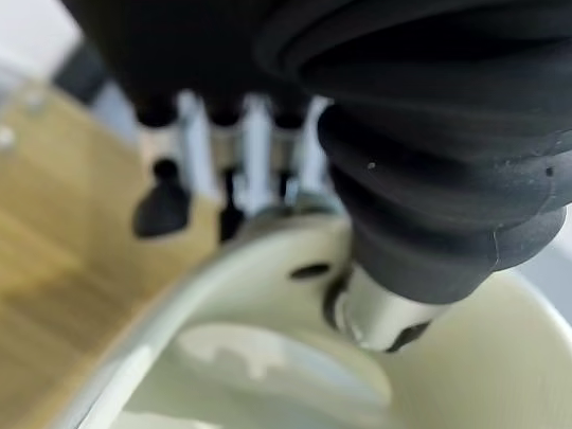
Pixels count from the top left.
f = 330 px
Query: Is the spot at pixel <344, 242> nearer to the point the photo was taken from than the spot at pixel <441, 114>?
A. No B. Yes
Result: A.
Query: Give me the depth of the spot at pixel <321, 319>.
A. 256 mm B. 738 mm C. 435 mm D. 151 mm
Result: D.
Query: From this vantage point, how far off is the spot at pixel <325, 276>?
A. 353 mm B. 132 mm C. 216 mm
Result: B.
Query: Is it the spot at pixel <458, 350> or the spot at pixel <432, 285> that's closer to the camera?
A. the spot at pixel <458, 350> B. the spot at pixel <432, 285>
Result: B.
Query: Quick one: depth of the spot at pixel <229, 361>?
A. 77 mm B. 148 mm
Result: B.
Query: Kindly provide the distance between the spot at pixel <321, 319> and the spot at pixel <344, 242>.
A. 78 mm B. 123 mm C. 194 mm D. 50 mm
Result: D.
